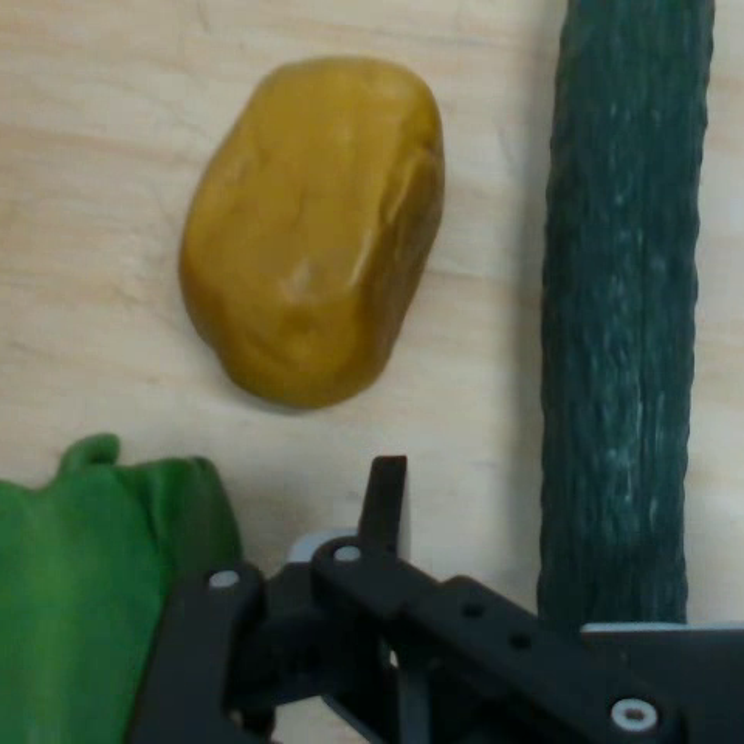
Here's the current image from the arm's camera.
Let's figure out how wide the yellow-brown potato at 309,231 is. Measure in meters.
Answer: Around 0.061 m
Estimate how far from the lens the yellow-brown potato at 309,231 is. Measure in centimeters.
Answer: Around 22.3 cm
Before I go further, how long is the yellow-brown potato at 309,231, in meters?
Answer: Around 0.090 m
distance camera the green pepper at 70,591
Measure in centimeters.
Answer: Around 19.4 cm
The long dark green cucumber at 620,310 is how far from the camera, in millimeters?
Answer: Around 225 mm
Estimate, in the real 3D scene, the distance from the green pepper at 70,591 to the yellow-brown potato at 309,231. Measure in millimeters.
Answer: Around 95 mm
